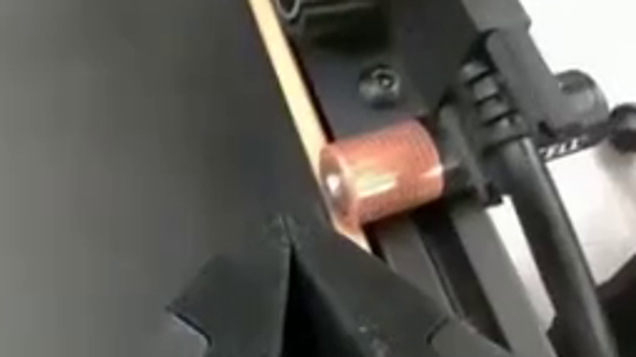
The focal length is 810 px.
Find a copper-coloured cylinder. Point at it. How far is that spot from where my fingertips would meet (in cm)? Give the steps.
Where the fingertips would meet: at (282, 256), depth: about 11.0 cm
Copper-coloured cylinder: at (382, 176), depth: about 13.1 cm
Ahead = object depth - fingertip depth = 13.1 - 11.0 = 2.1 cm
Right of the fingertips: about 1.8 cm
Down from the fingertips: about -0.9 cm
Total distance = sqrt(ahead^2 + right^2 + down^2) = sqrt(2.1^2 + 1.8^2 + (-0.9)^2) = 2.9 cm
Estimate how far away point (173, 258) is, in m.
0.15
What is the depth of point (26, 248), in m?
0.15
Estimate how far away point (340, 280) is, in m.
0.08
